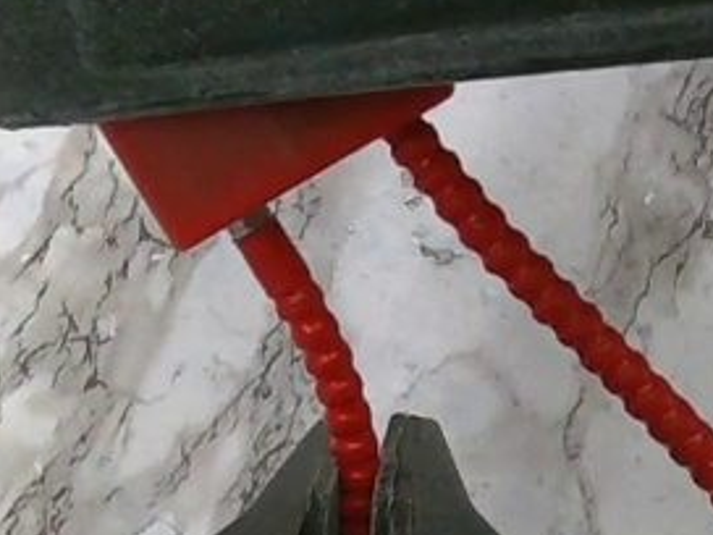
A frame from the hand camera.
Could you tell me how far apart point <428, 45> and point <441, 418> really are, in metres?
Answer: 0.177
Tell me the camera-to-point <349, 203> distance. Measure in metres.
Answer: 0.277
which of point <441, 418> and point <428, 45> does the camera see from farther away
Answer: point <441, 418>
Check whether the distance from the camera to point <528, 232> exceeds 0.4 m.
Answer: No.
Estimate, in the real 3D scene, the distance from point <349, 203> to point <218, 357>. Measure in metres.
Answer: 0.054
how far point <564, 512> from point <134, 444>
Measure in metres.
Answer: 0.107
